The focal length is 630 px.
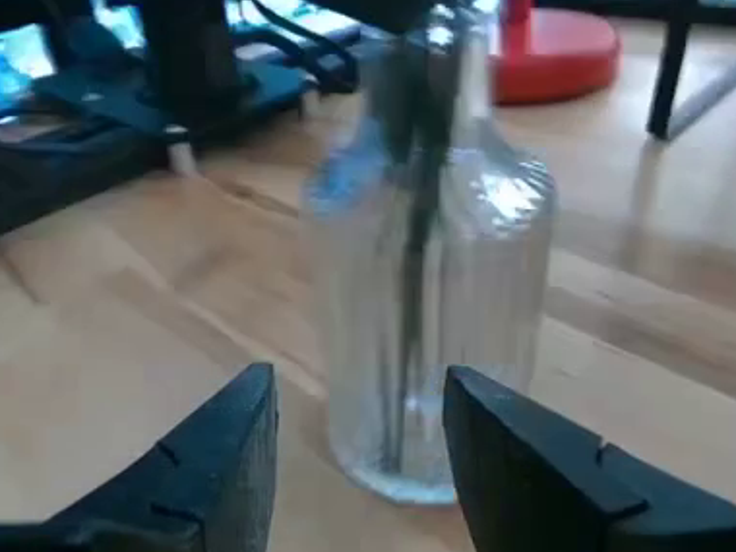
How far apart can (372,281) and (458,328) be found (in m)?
0.02

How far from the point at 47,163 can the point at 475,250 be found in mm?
288

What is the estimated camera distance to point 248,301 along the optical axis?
10.33 inches

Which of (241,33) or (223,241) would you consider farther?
(241,33)

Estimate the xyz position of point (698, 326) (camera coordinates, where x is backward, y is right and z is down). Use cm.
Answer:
(-23.5, 11.6, 1.8)

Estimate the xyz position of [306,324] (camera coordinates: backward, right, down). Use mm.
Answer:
(-248, -25, 19)

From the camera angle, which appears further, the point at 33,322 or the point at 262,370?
the point at 33,322

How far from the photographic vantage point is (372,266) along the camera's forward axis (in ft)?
0.46

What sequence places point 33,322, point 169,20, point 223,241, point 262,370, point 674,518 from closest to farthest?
point 674,518 → point 262,370 → point 33,322 → point 223,241 → point 169,20

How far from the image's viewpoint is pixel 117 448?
19.9 centimetres

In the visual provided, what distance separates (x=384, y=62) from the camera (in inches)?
4.71

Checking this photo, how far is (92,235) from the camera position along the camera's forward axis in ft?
1.04

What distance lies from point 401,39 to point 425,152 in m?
0.02

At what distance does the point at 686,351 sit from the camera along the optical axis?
22.5 centimetres

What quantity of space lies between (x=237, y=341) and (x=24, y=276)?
127 millimetres

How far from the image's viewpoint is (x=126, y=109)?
0.40 metres

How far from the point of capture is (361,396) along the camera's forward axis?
16.2 cm

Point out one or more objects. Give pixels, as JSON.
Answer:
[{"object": "ribbed glass vase", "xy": [430, 328]}]
